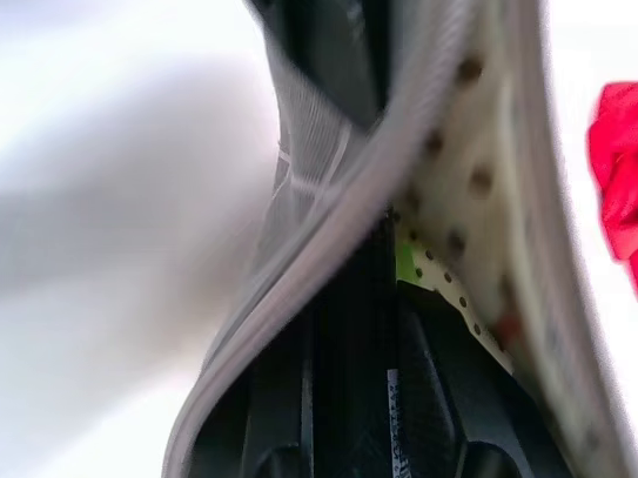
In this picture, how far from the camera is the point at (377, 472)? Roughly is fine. ~72 millimetres
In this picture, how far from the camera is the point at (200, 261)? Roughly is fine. ~175 millimetres
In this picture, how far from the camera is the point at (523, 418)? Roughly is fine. ~60 millimetres
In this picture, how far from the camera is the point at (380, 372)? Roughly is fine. ~75 millimetres
